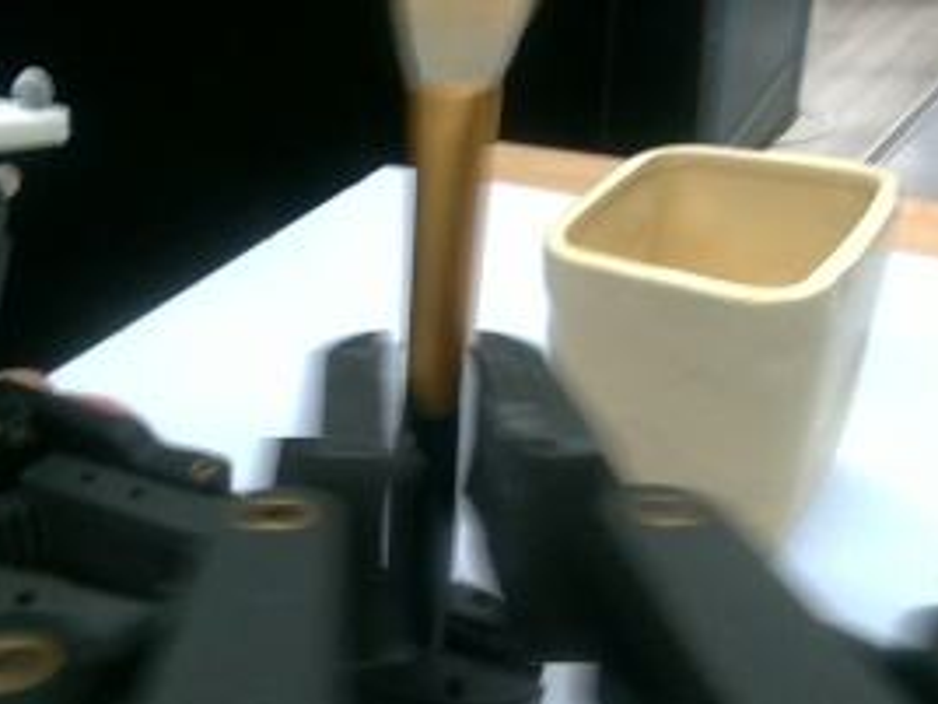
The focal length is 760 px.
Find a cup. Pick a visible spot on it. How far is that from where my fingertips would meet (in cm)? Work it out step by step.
Where the fingertips would meet: pixel (433, 464), depth ≈ 11.2 cm
Cup: pixel (719, 316), depth ≈ 19.7 cm
Forward = object depth − fingertip depth = 19.7 − 11.2 = 8.5 cm
Right of the fingertips ≈ 8.1 cm
Down from the fingertips ≈ -3.3 cm
Straight-line distance = √(forward² + right² + down²) = √(8.5² + 8.1² + (-3.3)²) = 12.2 cm
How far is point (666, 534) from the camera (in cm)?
7.1
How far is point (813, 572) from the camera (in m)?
0.253
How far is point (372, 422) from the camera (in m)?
0.089
